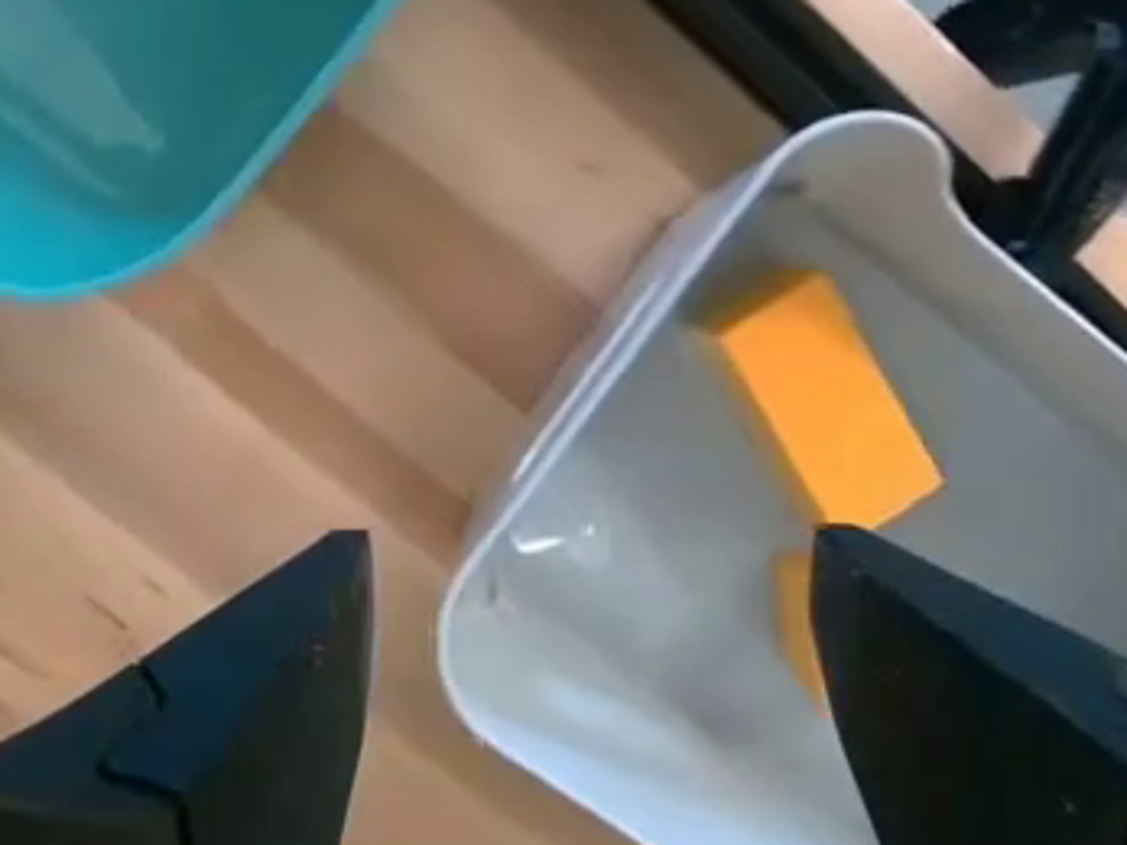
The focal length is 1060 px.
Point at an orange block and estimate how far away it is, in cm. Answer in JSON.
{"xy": [813, 385], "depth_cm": 24.5}
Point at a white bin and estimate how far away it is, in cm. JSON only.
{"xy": [1109, 515], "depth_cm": 28.8}
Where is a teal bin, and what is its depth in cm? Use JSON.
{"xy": [24, 40], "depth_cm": 24.8}
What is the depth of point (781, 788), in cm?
29.8
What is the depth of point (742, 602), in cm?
29.0
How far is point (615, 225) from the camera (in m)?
0.270
